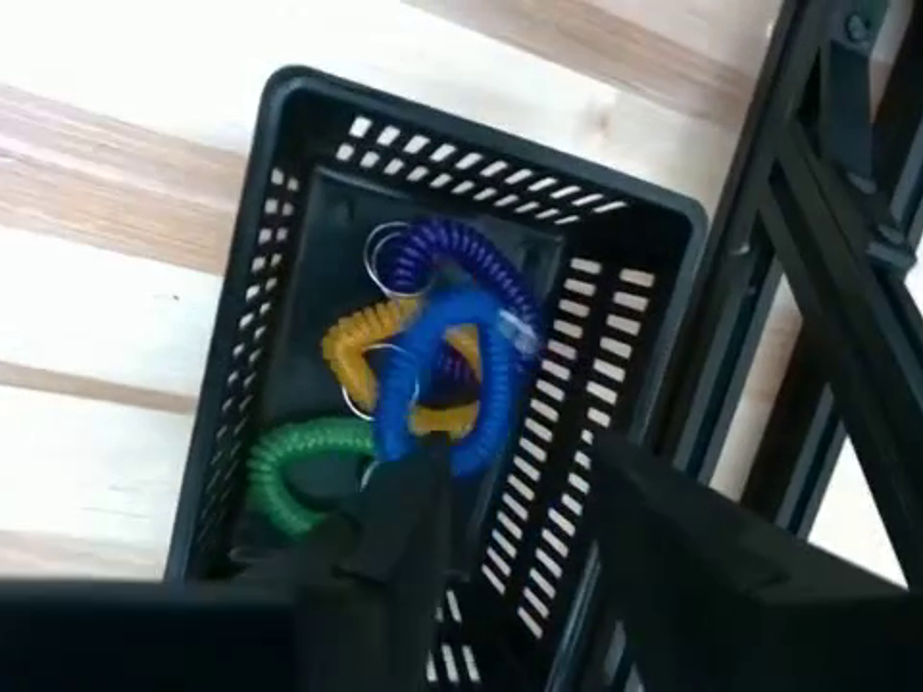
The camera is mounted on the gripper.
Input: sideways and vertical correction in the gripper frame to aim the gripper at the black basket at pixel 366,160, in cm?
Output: In the tool frame, pointing the fingers straight at the black basket at pixel 366,160 calls for a shift of 3.6 cm to the left and 4.4 cm up.
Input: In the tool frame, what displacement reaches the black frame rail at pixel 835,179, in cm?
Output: It's 9.9 cm to the right, 3.8 cm up and 9.3 cm forward.
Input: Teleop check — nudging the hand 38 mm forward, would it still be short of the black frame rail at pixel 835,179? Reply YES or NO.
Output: YES.
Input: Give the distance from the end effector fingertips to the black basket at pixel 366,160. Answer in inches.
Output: The black basket at pixel 366,160 is 3.8 in away.
